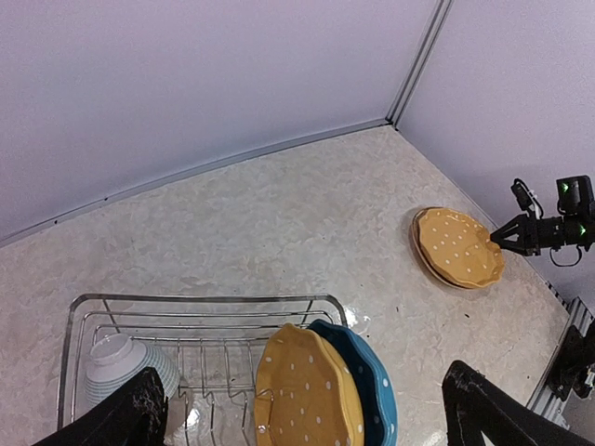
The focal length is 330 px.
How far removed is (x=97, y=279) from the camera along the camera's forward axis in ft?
1.383

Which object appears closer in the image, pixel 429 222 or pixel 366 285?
pixel 366 285

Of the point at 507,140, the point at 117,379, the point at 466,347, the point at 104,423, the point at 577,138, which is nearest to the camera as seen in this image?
the point at 104,423

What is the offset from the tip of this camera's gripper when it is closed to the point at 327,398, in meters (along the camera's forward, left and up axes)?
(0.139, -0.022, -0.086)

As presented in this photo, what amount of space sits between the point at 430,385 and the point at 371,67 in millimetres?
676

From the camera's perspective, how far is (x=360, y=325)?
47.2 centimetres

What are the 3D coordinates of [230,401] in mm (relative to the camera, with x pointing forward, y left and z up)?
(365, 86, -223)

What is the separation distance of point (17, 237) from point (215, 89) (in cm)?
43.6

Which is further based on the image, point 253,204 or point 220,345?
point 253,204

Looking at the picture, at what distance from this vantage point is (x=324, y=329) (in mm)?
301

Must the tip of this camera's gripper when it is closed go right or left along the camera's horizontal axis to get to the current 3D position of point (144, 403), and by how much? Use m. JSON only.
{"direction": "left", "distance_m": 0.047}

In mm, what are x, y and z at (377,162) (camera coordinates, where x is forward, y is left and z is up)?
(744, -185, 144)

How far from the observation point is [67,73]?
0.336 metres

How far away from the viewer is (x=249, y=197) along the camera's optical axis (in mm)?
586

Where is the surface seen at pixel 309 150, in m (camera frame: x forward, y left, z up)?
(0.710, -0.023, 0.160)

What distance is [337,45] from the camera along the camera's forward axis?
23.56 inches

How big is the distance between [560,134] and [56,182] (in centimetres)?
100.2

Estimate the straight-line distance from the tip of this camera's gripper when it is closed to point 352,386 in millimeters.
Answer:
160

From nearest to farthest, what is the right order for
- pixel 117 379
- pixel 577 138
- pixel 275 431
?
pixel 117 379
pixel 275 431
pixel 577 138

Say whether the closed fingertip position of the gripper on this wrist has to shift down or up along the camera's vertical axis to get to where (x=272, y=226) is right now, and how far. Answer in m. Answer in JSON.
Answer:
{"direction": "up", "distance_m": 0.047}

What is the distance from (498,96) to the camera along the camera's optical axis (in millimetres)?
647

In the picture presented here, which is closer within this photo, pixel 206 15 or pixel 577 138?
pixel 206 15

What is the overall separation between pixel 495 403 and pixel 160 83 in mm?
534

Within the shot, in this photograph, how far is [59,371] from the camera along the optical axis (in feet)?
1.058

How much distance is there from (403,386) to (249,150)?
0.537 m

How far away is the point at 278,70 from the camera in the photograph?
568 mm

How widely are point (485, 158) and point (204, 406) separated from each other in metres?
0.811
